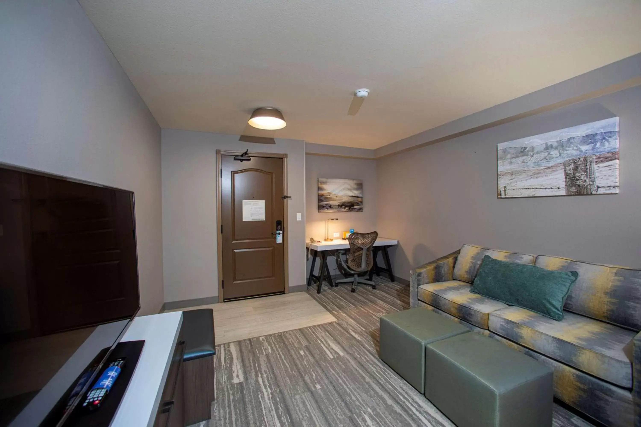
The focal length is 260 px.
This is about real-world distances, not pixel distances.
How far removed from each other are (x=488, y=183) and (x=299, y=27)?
2800mm

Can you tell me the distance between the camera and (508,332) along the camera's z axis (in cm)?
207

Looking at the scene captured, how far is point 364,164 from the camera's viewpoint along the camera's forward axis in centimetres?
523

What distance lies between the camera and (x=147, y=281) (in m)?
2.59

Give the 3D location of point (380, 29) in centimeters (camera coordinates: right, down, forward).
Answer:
(37, -114, 162)

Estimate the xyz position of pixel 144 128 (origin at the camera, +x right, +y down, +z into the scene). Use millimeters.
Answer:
(-1797, -866, 2689)

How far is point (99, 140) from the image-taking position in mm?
1600

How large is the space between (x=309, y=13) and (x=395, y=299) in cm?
356

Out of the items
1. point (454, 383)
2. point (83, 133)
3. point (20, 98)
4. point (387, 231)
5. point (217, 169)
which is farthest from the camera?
point (387, 231)

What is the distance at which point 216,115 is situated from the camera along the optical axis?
307 cm

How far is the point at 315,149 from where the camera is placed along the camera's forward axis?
4.52 m

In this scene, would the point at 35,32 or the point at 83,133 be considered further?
the point at 83,133

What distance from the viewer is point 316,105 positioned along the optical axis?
280cm

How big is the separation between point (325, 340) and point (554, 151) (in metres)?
2.95

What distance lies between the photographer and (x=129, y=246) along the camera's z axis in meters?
1.52

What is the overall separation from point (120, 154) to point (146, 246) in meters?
1.03

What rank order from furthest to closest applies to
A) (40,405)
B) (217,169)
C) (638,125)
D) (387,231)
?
(387,231)
(217,169)
(638,125)
(40,405)

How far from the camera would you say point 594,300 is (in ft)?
6.63

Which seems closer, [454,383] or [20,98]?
[20,98]

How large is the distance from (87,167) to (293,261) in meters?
3.10

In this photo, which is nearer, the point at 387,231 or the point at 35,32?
the point at 35,32

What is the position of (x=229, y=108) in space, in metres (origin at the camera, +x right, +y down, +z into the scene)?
(-0.98, -1.14, 2.84)

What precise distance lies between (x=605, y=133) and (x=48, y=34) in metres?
3.74
